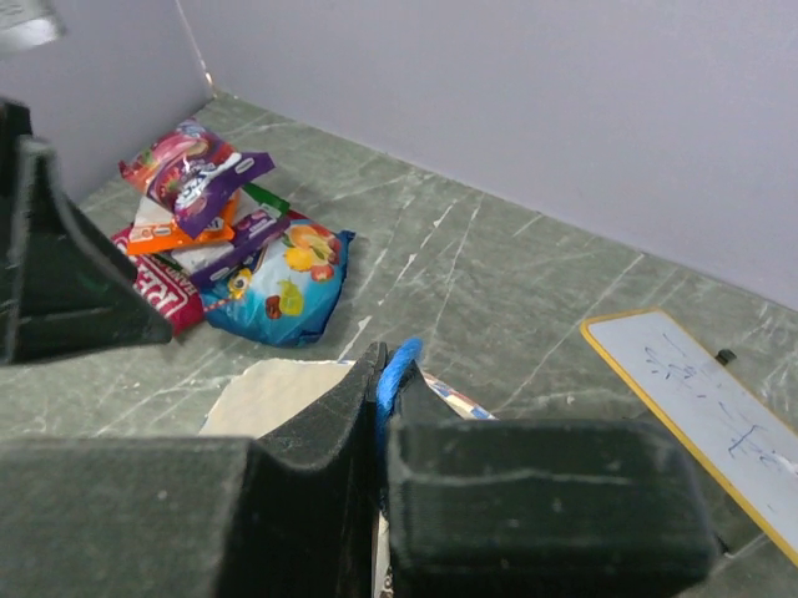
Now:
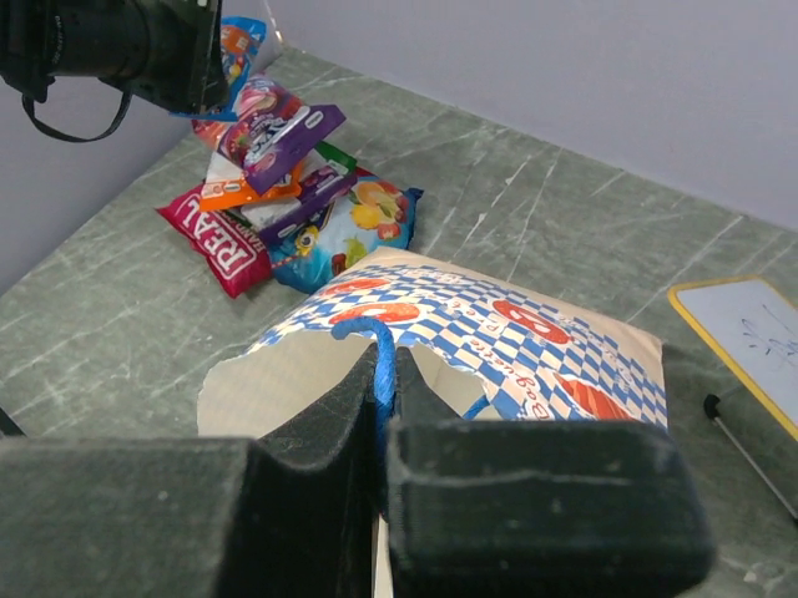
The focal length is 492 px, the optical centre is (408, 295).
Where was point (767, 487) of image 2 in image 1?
hidden
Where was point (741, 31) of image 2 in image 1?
[628, 97]
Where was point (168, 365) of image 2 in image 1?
[91, 416]
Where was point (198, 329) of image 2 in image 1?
[124, 376]
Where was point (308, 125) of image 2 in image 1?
[239, 170]
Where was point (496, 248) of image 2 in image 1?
[426, 287]
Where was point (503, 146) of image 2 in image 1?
[430, 190]
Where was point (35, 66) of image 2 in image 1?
moved
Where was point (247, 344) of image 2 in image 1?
[178, 389]
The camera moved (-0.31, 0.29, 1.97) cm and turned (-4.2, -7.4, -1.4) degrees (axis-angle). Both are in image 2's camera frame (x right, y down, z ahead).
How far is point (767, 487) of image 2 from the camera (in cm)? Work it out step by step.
Same point in image 1: hidden, so can't triangulate
Estimated depth ~ 45.2 cm
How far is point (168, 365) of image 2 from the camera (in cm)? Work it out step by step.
Same point in image 1: (91, 416)
Lens distortion: small
Corrected for the turn = (91, 416) rotated by (4.2, 7.4, 1.4) degrees = (176, 365)
Disparity in x = 176 - 168 = 8 px, too small to triangulate
Estimated depth ~ 58.9 cm
